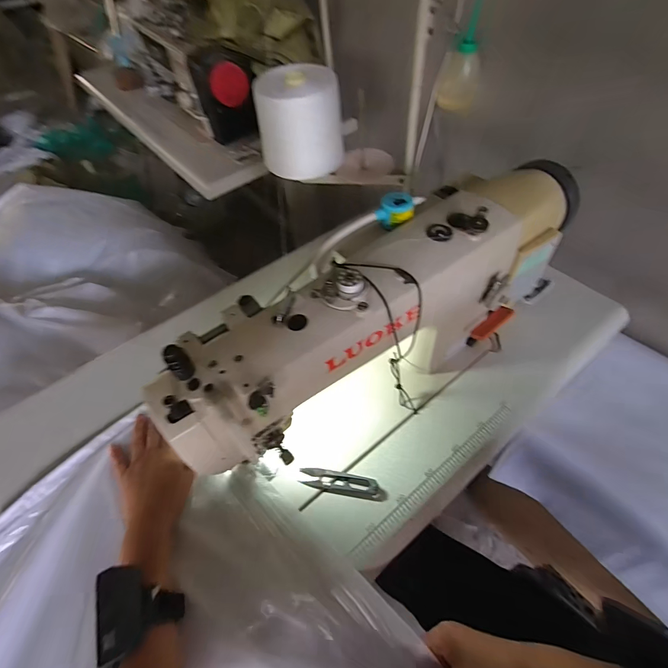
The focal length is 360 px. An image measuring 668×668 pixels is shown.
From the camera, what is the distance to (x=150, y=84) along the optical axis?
4.622ft

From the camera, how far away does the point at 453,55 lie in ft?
1.925

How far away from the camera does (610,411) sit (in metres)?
0.745

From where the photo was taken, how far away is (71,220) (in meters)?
1.354

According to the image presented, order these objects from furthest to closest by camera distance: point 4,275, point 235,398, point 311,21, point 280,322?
point 4,275, point 311,21, point 280,322, point 235,398

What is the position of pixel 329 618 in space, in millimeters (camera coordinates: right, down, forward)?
(-5, 304, 384)

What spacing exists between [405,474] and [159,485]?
1.011 feet

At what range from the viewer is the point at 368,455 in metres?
0.489

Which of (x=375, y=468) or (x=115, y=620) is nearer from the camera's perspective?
(x=115, y=620)

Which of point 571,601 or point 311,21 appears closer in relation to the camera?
point 571,601

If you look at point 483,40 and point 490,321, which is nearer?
point 490,321

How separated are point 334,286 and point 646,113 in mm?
654

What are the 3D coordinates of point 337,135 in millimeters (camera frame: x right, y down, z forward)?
(7, -405, 735)

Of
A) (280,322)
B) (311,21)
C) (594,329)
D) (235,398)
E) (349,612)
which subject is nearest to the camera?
(235,398)

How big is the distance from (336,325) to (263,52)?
91.3 cm

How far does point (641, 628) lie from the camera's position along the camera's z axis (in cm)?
34.6

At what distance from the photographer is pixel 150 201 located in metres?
2.313

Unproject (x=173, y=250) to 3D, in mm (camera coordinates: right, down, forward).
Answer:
(-614, -318, 1372)

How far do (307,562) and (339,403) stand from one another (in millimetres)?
198

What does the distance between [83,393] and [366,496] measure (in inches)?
19.53

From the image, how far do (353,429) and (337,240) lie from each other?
0.258 meters

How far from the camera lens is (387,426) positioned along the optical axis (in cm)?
50.7

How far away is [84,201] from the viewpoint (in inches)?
54.59
